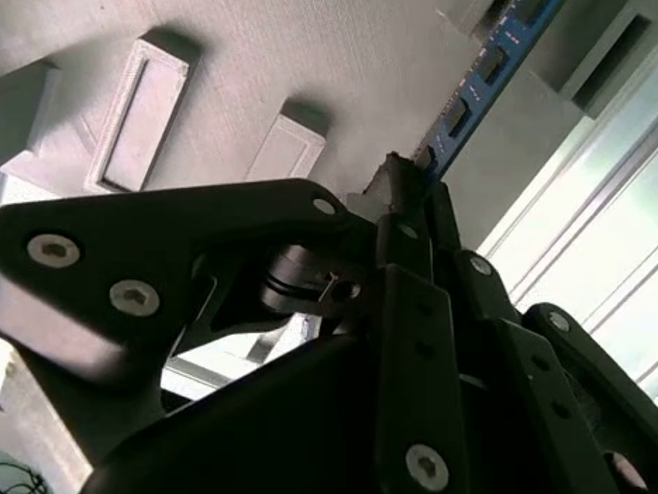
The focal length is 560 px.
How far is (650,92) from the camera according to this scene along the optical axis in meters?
0.182

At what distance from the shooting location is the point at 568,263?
0.220 meters

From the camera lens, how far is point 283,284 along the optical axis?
11.1cm

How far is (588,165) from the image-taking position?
0.650 ft

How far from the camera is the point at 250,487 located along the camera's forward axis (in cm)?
6.2

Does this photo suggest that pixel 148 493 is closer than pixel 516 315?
Yes

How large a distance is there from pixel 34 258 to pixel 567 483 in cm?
7.4

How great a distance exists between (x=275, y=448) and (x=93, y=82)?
160mm

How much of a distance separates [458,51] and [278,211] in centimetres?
10.0

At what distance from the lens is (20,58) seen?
185 mm

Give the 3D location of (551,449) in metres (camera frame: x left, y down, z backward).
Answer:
(-0.030, 0.028, -0.074)

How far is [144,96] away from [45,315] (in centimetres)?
12.4

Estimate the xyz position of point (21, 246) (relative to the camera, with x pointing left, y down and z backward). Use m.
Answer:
(0.040, 0.000, -0.075)

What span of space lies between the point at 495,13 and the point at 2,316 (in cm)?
13.7

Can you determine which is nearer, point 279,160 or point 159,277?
point 159,277

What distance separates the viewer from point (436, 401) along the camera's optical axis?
7.5 centimetres

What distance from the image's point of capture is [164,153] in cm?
19.8

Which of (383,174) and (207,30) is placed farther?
(207,30)

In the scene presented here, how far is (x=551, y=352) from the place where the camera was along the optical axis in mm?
97

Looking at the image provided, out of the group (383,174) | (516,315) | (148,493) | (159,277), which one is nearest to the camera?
(148,493)

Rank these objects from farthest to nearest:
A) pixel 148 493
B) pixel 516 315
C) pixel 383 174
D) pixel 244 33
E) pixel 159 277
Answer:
1. pixel 244 33
2. pixel 383 174
3. pixel 516 315
4. pixel 159 277
5. pixel 148 493

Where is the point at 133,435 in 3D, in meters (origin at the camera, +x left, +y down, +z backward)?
(0.022, 0.021, -0.065)

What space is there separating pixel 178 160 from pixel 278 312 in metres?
0.106
